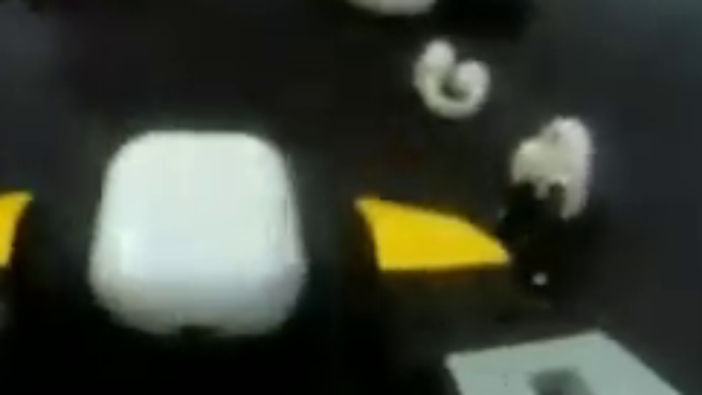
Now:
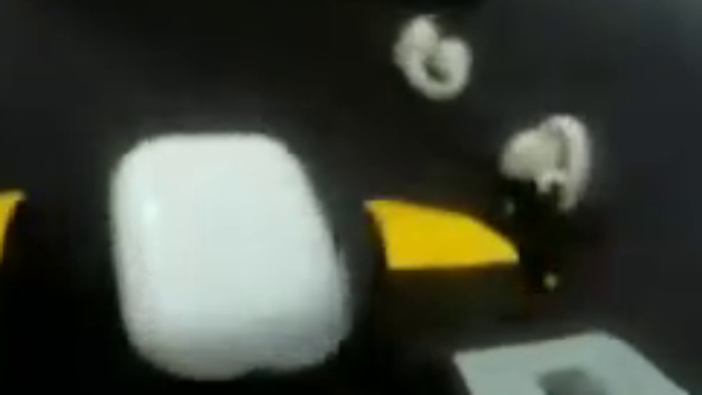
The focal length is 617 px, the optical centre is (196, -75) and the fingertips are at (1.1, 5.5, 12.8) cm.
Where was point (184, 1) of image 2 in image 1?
[212, 39]
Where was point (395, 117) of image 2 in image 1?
[422, 147]
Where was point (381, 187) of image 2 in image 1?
[375, 193]
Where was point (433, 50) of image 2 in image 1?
[450, 72]
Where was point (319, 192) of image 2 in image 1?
[292, 174]
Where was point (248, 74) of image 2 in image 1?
[269, 102]
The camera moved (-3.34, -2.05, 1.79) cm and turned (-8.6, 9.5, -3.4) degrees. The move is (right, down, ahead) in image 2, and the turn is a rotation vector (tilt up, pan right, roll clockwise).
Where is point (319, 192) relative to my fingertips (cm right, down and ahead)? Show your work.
Match in image 1: (292, 174)
Lens distortion: significant, but it mostly cancels in the depth
With the camera's turn undone = (292, 174) rotated by (8.6, -9.5, 3.4) degrees = (175, 72)
Parallax in x = 175 - 319 = -144 px
Pixels from centre = 175 - 196 = -21 px
Depth = (focal length * move right - pixels from centre * move ahead) / parallax = (617 * (-3.34) - (-21) * 1.79) / (-144) = (-2060.78 - (-37.59)) / (-144) = -2023.19 / (-144) = 14.0 cm
Right of the camera ~ 3.0 cm
Down from the camera ~ 6.6 cm
Offset = (right, down, depth) - fingertips = (3.0, 6.6, 14.0) - (1.1, 5.5, 12.8) = (1.9, 1.1, 1.2) cm
Is that point where the fingertips would close? maybe
